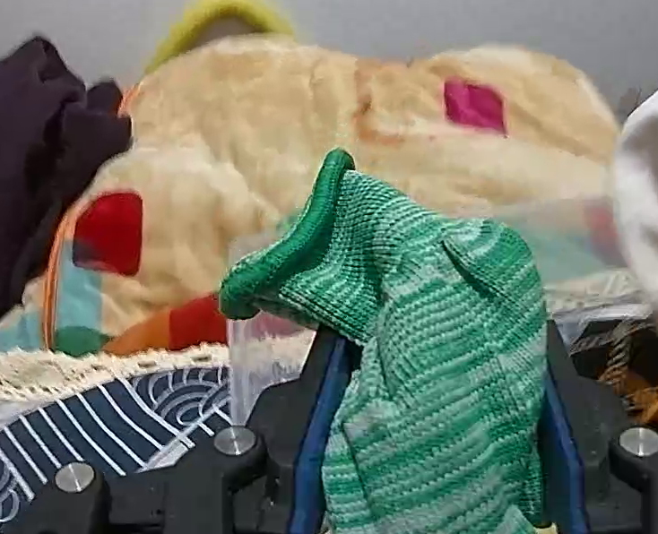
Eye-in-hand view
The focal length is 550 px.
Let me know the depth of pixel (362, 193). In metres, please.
Pixel (362, 193) sits about 0.122 metres away.
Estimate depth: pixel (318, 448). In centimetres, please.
Estimated at 8.9 centimetres.
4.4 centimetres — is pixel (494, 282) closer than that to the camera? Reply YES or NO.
NO
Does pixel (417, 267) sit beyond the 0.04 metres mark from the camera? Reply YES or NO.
YES
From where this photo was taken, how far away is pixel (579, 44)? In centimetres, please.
Depth: 144.6 centimetres.
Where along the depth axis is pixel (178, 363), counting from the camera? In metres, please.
Roughly 0.271 metres from the viewpoint.
